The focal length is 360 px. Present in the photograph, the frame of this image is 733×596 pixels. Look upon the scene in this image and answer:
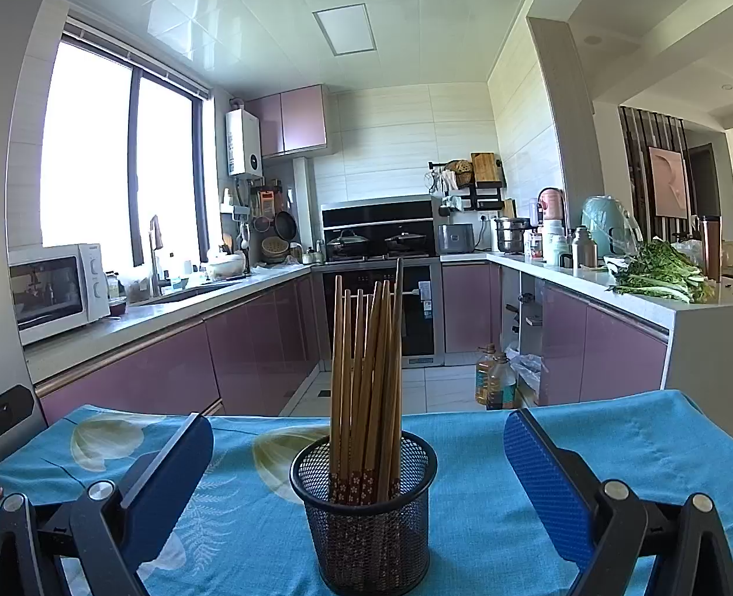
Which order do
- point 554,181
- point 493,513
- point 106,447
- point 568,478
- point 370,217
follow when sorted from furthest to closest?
point 370,217
point 554,181
point 106,447
point 493,513
point 568,478

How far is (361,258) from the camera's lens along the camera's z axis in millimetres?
2631

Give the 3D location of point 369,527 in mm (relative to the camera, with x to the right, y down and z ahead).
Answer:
(2, 122, 164)

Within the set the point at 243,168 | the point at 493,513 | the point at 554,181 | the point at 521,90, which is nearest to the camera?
the point at 493,513

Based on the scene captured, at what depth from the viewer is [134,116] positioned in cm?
154.5

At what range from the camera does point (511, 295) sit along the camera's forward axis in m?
1.93

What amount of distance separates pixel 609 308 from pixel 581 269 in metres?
0.39

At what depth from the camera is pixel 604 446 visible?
297 mm

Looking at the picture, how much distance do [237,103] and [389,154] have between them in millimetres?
1346

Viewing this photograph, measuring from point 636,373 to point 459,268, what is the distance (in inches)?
71.51

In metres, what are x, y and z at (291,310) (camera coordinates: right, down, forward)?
(-0.469, 0.080, 2.229)

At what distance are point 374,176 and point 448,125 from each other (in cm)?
80.1

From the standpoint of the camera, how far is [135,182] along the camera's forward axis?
162.4cm

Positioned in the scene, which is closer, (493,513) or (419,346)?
(493,513)

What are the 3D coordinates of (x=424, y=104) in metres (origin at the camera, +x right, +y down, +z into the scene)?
(0.510, -1.693, 2.784)

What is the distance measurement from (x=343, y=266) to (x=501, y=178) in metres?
1.52

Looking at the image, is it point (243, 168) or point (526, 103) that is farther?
point (243, 168)

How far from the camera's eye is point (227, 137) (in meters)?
2.40

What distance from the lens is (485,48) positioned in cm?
203.4

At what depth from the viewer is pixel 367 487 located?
0.20 m

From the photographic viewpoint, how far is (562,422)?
0.35 meters

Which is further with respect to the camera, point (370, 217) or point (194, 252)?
point (370, 217)

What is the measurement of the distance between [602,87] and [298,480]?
376.3 cm
